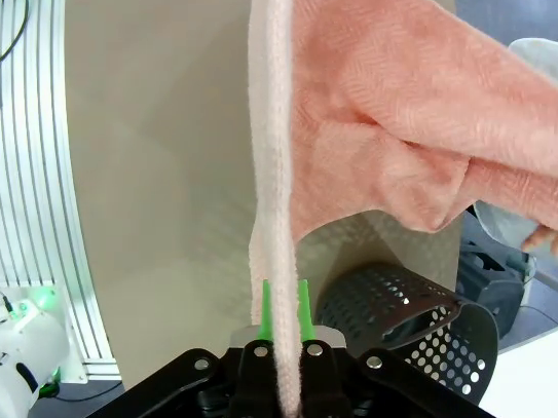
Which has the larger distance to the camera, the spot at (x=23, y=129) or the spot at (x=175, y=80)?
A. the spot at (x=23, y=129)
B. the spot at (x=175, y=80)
A

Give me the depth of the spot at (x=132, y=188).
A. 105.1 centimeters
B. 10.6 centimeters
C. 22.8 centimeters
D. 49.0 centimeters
D

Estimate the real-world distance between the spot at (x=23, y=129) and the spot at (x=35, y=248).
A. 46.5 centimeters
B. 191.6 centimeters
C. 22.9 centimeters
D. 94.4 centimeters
C

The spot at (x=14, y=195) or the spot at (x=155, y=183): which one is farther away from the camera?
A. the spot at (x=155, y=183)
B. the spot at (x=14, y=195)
B

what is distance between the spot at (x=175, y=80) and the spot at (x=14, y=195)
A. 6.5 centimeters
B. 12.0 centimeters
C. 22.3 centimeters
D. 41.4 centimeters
D

